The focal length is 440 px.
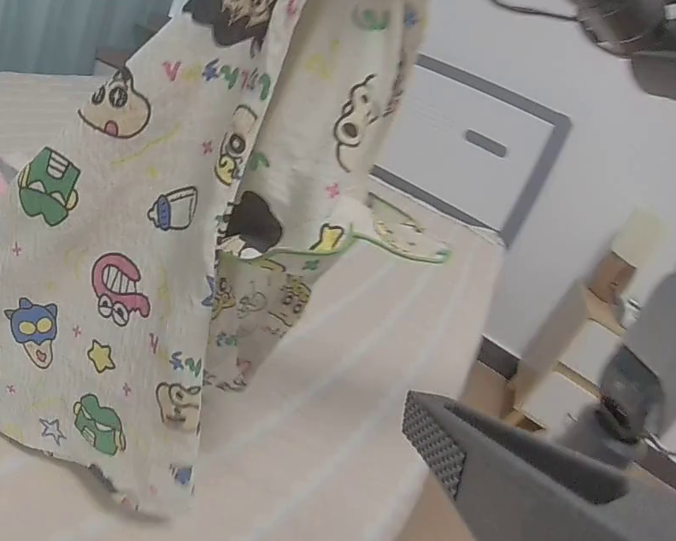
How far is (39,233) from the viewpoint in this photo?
0.225 meters

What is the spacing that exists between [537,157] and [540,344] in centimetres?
59.9

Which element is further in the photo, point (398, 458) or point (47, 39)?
point (47, 39)

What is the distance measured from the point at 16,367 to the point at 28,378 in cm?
1.2

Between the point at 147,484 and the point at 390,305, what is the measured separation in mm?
586

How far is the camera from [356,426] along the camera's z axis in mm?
527

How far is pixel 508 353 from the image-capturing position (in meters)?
1.638

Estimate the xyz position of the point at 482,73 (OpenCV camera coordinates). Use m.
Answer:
(0.499, -0.612, 1.381)

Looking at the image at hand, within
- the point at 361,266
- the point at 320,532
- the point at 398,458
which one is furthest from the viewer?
the point at 361,266

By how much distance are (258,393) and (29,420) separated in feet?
0.853

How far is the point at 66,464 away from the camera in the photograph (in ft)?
1.036

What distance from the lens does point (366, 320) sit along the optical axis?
0.733m

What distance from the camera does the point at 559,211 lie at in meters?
1.407

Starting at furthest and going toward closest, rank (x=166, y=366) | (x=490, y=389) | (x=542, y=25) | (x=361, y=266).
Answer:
(x=490, y=389), (x=542, y=25), (x=361, y=266), (x=166, y=366)

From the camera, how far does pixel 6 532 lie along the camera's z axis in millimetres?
245

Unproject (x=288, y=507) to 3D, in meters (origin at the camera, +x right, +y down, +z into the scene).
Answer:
(-0.035, 0.220, 0.400)

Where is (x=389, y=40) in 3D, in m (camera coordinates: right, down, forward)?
(0.031, -0.114, 0.211)

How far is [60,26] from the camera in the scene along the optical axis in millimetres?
1310

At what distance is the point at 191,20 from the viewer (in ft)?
0.614

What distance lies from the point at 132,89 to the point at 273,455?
374 mm

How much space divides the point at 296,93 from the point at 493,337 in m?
1.553

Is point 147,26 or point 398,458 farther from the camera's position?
point 147,26

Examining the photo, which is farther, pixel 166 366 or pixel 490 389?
pixel 490 389
